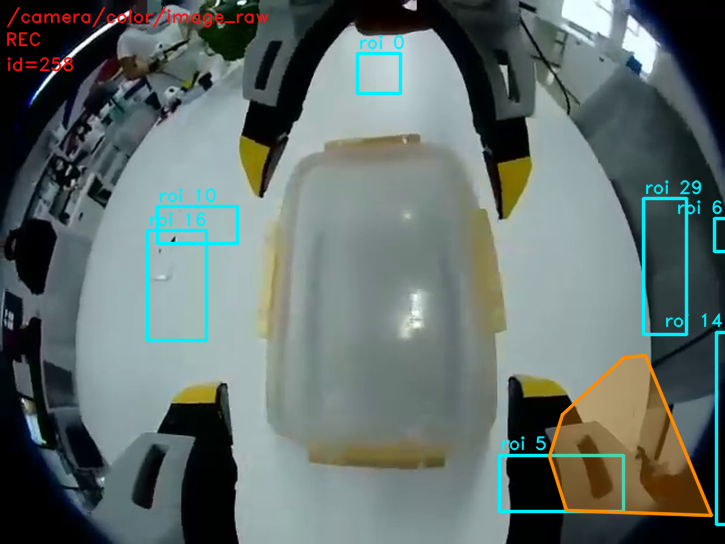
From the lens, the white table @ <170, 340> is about 7.8 in away.
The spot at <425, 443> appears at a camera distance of 5.5 in.
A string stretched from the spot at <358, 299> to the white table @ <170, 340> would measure 9.0 in.
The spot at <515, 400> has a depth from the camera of 3.0 in.
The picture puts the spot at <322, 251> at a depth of 7.8 in.
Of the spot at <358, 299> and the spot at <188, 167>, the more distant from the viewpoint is the spot at <188, 167>.
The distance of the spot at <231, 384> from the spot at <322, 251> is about 5.9 in.
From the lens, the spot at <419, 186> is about 8.0 in away.
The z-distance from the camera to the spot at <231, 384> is 6.9 in.
